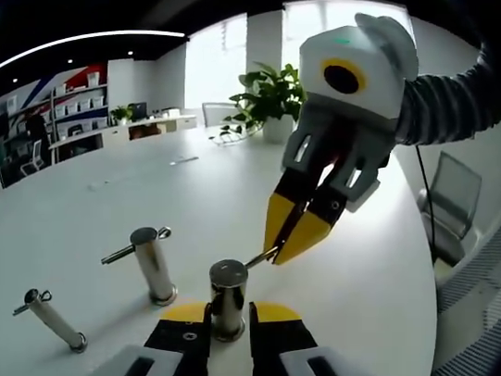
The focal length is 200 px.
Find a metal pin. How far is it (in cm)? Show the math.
Location: (228, 274)
Edges: (211, 300), (244, 300)
Apparent size = 244 - 211 = 33 px
Actual size ≈ 1.7 cm
Depth = focal length × actual size / apparent size = 200 × 1.7 / 33 = 10.3 cm
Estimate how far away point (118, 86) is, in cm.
372.5
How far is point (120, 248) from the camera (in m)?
0.200
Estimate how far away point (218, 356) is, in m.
0.109
